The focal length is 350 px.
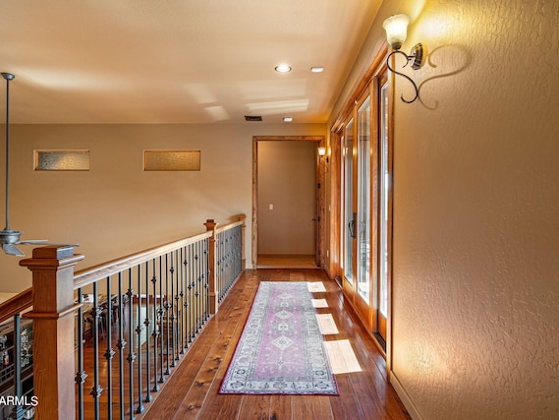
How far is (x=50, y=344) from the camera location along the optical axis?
1.23m

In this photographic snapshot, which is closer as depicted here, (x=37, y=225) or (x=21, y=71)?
(x=21, y=71)

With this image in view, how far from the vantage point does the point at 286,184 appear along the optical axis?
786cm

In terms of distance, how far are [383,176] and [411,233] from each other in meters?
1.04

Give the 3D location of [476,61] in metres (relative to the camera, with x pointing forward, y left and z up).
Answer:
(1.25, -0.70, 0.53)

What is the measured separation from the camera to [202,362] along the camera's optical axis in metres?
2.56

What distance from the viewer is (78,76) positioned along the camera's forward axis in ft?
13.1

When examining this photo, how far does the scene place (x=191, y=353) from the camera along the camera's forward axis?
2.72 meters

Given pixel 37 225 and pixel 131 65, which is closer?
pixel 131 65

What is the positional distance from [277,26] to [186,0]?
0.73m

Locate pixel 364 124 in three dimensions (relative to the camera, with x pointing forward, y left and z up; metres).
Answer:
(3.45, -0.83, 0.83)

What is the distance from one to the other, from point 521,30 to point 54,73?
4.39 metres

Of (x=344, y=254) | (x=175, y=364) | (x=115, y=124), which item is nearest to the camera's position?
(x=175, y=364)

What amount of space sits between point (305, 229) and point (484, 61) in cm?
675

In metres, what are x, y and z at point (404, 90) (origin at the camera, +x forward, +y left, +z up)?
(2.03, -0.72, 0.69)

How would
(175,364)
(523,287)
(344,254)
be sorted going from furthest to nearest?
(344,254) → (175,364) → (523,287)

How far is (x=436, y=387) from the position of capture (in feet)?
5.16

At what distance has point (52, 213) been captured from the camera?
20.8ft

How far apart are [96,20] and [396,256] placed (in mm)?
2825

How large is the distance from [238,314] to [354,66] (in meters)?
2.81

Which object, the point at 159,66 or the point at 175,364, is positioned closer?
the point at 175,364

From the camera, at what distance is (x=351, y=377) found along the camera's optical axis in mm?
2323

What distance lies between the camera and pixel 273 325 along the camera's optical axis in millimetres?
3340
